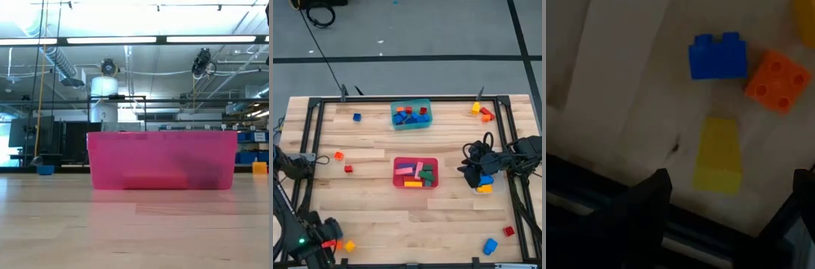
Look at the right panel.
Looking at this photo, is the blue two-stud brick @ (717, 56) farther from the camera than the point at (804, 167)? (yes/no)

No.

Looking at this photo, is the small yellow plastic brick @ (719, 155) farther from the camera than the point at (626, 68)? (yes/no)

No.

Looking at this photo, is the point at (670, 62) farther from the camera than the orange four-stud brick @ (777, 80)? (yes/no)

Yes.

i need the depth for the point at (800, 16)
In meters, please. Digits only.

0.132

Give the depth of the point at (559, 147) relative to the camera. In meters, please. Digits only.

0.214

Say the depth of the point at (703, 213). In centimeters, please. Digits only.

21.9

